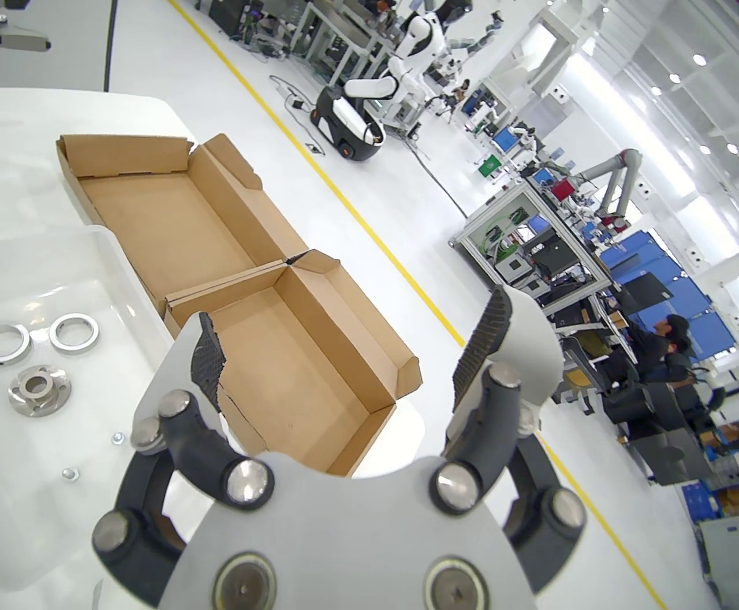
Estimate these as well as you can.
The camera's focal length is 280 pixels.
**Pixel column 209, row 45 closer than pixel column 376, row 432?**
no

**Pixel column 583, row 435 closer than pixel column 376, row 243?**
no

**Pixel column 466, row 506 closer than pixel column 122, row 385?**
yes

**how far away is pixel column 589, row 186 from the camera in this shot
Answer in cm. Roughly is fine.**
about 299 cm

